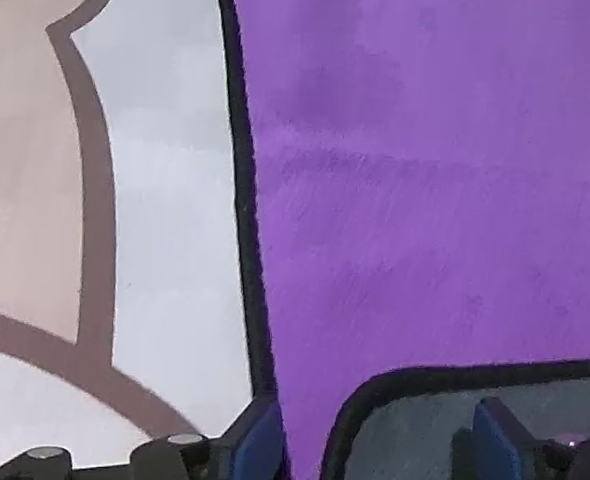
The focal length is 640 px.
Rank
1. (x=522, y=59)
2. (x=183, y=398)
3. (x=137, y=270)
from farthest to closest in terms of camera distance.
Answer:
1. (x=522, y=59)
2. (x=137, y=270)
3. (x=183, y=398)

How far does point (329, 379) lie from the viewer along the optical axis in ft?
0.614

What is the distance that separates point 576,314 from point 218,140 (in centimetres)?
15.1

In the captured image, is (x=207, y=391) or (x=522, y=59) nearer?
(x=207, y=391)

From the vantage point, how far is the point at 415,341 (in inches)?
7.96

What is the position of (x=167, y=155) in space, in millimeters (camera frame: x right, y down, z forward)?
(-46, -30, 228)

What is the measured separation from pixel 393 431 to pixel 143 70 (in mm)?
170

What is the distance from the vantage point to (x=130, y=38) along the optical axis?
0.258 meters

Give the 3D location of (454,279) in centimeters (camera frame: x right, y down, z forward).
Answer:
(5.6, 1.4, 22.1)

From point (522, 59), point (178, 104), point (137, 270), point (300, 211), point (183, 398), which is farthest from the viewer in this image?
point (522, 59)

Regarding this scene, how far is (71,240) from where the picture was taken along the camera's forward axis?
199 millimetres

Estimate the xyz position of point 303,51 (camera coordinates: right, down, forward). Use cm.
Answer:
(0.2, -8.2, 27.2)

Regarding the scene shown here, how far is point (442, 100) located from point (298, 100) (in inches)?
2.72

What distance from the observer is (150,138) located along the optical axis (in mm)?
231

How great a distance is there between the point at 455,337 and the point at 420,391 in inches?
1.36

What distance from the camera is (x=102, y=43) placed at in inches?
9.94

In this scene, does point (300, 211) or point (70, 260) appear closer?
point (70, 260)

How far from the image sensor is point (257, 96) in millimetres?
249

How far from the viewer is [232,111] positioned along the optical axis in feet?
0.806

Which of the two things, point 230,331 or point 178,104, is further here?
point 178,104

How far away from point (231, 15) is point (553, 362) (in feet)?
0.657

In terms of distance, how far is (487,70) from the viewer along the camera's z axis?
0.993 ft

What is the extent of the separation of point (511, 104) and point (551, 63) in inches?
2.40
